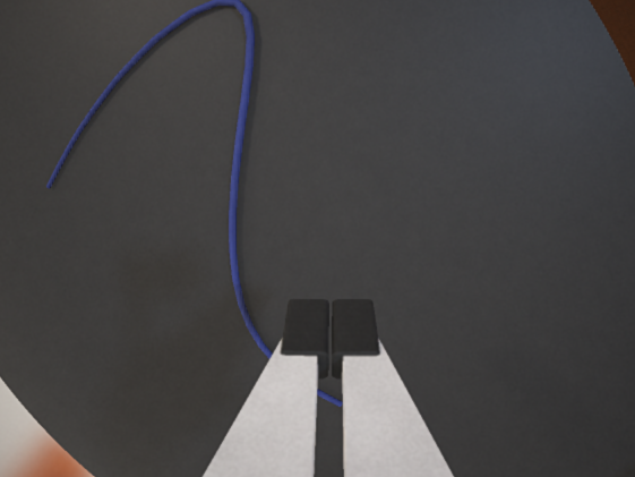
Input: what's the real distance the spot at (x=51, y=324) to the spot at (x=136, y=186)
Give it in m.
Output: Somewhere around 0.207 m.
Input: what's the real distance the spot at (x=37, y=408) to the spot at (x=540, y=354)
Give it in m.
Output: Somewhere around 0.674 m.
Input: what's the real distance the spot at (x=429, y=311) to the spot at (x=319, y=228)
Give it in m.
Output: Somewhere around 0.068 m.
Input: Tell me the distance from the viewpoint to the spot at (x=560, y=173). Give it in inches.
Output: That's 4.7 in.
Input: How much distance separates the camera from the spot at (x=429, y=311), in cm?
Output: 15.6 cm from the camera.
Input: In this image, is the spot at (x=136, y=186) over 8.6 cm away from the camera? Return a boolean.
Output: True
